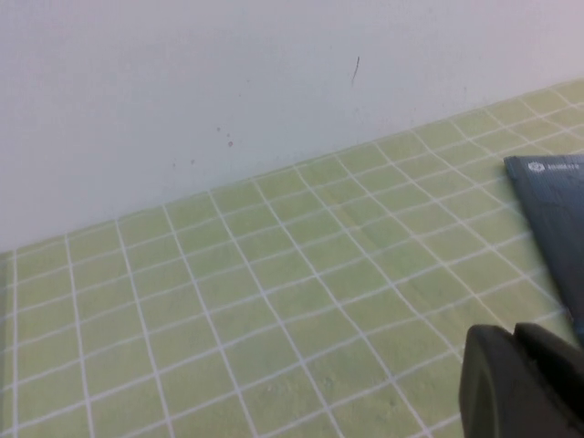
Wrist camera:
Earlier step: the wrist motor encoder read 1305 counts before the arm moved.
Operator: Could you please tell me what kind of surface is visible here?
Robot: It is a pale green surface marked with a grid of light lines, like a cutting mat or tiles.
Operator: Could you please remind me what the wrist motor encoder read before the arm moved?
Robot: 1305 counts
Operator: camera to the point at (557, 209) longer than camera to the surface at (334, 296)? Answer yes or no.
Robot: yes
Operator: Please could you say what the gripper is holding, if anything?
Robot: Nothing that can be seen.
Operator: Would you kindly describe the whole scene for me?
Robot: A mostly bare, pale green surface with a grid of light lines fills much of the view, with a plain whitish area behind it. A dark, flat object with a small light mark near its corner is partly visible at the right edge. Dark gripper fingers reach in from the bottom right.
